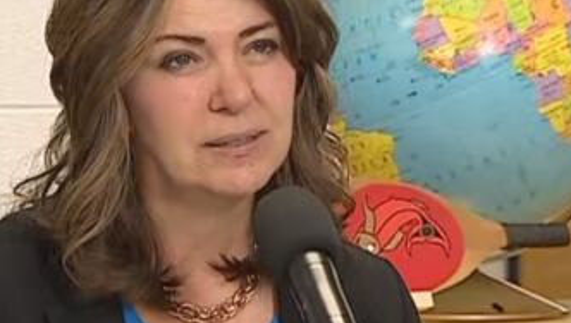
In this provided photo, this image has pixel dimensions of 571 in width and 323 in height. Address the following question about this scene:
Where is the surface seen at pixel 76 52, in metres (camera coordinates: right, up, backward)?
(-0.15, 0.08, -3.29)

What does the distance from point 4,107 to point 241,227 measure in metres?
1.17

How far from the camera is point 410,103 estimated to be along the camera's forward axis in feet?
14.3

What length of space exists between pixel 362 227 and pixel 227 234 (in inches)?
35.4

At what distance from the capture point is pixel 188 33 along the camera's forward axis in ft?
10.5

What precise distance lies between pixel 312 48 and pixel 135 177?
0.19 metres

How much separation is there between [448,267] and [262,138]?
1172mm

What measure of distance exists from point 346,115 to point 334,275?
1.92 meters

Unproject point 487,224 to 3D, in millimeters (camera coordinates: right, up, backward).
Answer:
(193, -60, -4379)

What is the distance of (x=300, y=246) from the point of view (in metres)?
2.53

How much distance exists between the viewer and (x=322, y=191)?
3.41 metres

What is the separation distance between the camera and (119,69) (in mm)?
3225

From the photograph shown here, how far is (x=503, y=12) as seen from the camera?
439 centimetres

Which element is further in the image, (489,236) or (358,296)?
(489,236)

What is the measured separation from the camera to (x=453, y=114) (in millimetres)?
4377

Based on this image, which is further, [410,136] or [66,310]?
[410,136]

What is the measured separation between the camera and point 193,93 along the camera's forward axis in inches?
126

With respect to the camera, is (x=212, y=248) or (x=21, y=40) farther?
(x=21, y=40)

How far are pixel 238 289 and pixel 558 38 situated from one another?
3.57 ft

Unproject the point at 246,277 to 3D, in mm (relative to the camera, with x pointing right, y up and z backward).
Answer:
(-29, -86, -3402)

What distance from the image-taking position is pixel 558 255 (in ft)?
37.3
